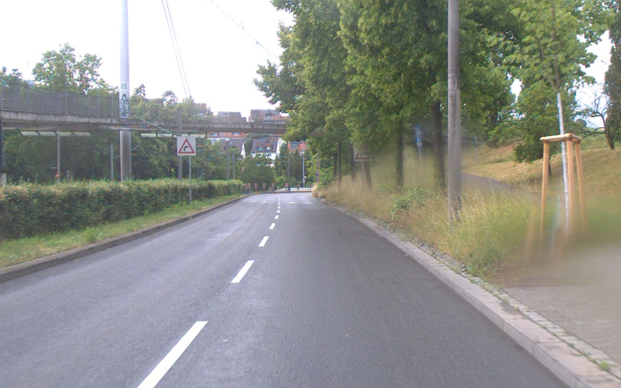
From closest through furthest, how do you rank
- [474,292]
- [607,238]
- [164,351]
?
[164,351]
[474,292]
[607,238]

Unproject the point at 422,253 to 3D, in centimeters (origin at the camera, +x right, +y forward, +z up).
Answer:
(223, 1413, -113)

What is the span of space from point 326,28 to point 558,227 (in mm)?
17753

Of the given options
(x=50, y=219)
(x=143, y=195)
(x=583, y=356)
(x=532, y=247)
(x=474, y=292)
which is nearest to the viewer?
(x=583, y=356)

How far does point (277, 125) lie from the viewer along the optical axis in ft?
177

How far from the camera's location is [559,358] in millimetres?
5818

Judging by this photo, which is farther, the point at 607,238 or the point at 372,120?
the point at 372,120

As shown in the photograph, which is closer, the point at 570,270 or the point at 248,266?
the point at 570,270

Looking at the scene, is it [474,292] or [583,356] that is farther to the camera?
[474,292]

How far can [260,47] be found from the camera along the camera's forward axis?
5257cm

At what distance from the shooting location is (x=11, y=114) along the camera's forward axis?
32.4 metres

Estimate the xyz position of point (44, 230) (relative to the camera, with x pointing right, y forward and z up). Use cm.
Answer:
(-671, 1846, -87)

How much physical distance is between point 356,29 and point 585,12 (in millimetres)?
9122

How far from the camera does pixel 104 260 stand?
13.6 meters

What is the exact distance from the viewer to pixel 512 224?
44.5 ft

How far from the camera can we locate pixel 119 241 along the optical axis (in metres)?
16.9

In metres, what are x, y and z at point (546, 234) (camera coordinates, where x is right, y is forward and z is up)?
(3.68, 10.97, -0.60)

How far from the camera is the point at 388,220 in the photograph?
22.4 metres

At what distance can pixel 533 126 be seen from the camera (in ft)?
104

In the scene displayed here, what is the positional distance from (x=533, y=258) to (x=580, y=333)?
4.96m

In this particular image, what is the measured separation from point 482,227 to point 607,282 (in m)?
3.16

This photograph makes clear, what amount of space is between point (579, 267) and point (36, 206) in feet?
41.6

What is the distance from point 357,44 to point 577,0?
9.92m
